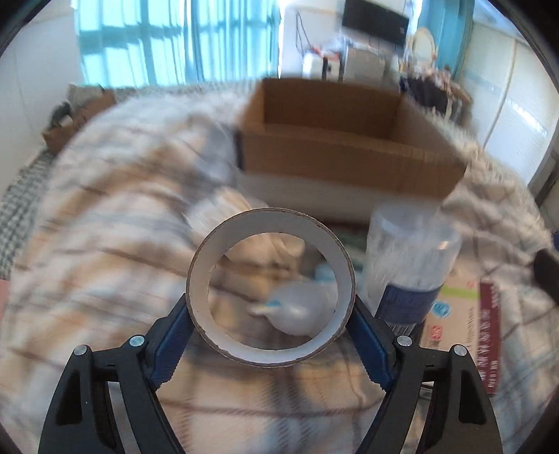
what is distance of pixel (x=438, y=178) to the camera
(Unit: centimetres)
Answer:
Roughly 15.9 cm from the viewpoint.
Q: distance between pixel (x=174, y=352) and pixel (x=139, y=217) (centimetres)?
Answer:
Roughly 13.1 cm in a straight line.
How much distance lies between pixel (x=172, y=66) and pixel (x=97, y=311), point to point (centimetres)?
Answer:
Straight line: 200.3 cm.
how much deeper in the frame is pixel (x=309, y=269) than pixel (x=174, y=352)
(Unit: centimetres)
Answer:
Just about 12.5 cm.
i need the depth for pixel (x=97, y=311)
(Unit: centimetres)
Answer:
8.5 cm, roughly.
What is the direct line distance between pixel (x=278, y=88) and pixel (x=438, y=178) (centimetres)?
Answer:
Roughly 23.7 cm.
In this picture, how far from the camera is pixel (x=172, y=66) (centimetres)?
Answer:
About 128.8 cm.
